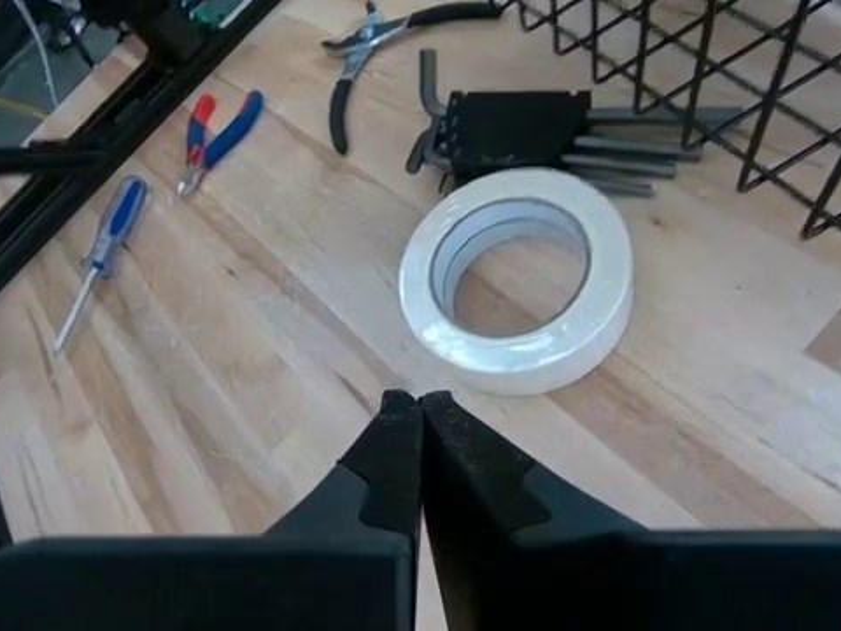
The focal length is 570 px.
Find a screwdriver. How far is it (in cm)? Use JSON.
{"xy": [120, 218], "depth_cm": 48.2}
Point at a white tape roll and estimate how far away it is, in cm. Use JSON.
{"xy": [524, 202], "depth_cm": 30.1}
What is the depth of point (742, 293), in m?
0.268
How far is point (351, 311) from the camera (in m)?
0.360
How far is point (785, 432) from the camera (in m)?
0.238
